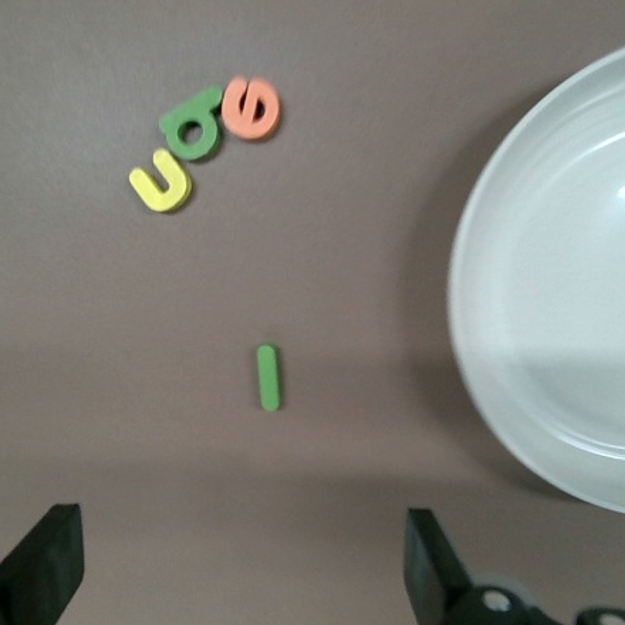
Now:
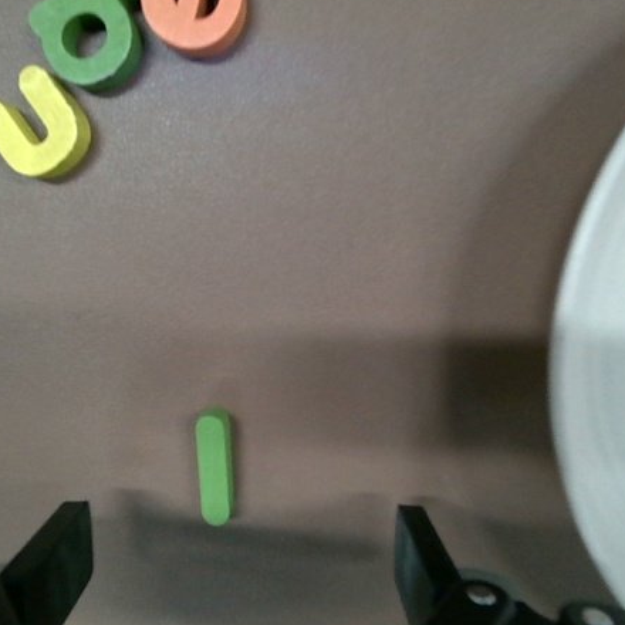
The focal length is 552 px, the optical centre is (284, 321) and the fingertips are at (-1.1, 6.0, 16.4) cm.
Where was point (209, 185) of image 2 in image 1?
[259, 212]
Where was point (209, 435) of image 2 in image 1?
[265, 356]
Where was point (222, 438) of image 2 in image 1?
[273, 357]
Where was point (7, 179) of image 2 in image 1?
[144, 213]
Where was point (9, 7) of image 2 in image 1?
[147, 117]
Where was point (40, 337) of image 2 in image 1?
[164, 303]
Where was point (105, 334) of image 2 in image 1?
[202, 300]
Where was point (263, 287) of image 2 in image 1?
[293, 270]
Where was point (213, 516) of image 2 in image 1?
[268, 406]
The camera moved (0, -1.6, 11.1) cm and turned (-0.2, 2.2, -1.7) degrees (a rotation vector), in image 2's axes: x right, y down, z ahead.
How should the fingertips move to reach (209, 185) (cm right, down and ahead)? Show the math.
Same point in image 1: (259, 212)
Lens distortion: small
Corrected for the turn = (259, 212) rotated by (0.2, -2.2, 1.7) degrees = (241, 209)
Shift in x = 241 - 209 = 32 px
Pixels from centre = 241 - 284 = -43 px
Depth = (focal length * move right - pixels from centre * move ahead) / shift = (552 * 0 - (-43) * 11.1) / 32 = (0 - (-477.3)) / 32 = 477.3 / 32 = 14.9 cm
Right of the camera = (x - centre x) * depth / focal length = (209 - 284) * 14.9 / 552 = -2.0 cm
Down from the camera = (y - centre y) * depth / focal length = (185 - 321) * 14.9 / 552 = -3.7 cm
From the fingertips = (right, down, depth) - fingertips = (-2.0, -3.7, 14.9) - (-1.1, 6.0, 16.4) = (-0.9, -9.7, -1.5) cm
Would the fingertips close on that exact spot? no
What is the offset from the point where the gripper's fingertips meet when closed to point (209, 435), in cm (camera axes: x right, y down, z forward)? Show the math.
Same point in image 1: (265, 356)
Lens distortion: small
Corrected for the turn = (265, 356) rotated by (0.2, -2.2, 1.7) degrees = (243, 353)
Shift in y = 353 - 435 = -82 px
Pixels from centre = 353 - 321 = 32 px
Depth = (focal length * move down - pixels from centre * move ahead) / shift = (552 * (-1.6) - 32 * 11.1) / (-82) = (-883.2 - 355.2) / (-82) = -1238.4 / (-82) = 15.1 cm
Right of the camera = (x - centre x) * depth / focal length = (209 - 284) * 15.1 / 552 = -2.1 cm
Down from the camera = (y - centre y) * depth / focal length = (435 - 321) * 15.1 / 552 = 3.1 cm
From the fingertips = (right, down, depth) - fingertips = (-2.1, 3.1, 15.1) - (-1.1, 6.0, 16.4) = (-1.0, -2.9, -1.3) cm
Would the fingertips close on that exact spot? no
